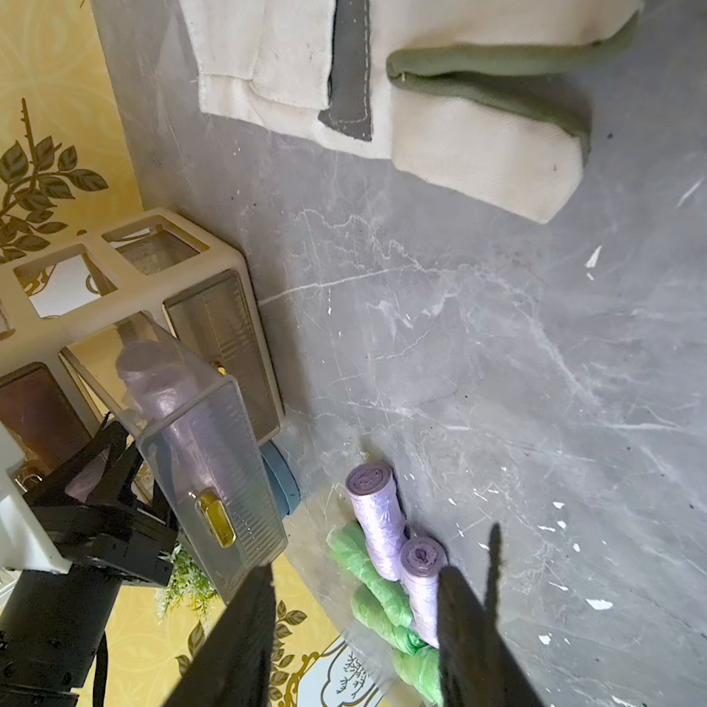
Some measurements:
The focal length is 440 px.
Q1. How far ahead of the fingertips is the unwound green roll @ 345,539, measured along the gripper's pointing direction, in cm? Just the number.
A1. 25.2

